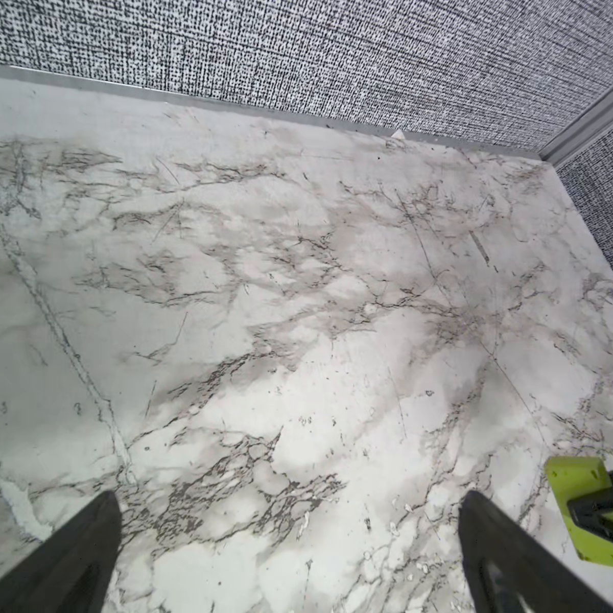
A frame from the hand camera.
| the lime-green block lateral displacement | 18.8 centimetres right |
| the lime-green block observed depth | 22.2 centimetres |
